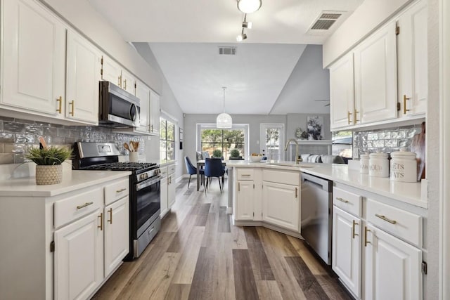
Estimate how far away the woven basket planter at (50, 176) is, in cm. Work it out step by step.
Opposite edges: (35, 174), (62, 174)
True size ≈ 15.6 cm
Size in the image = 62 - 35 = 27 px
Focal length ≈ 210 px
Depth = focal length * true size / size in the image = 210 * 15.6 / 27 = 121.3 cm
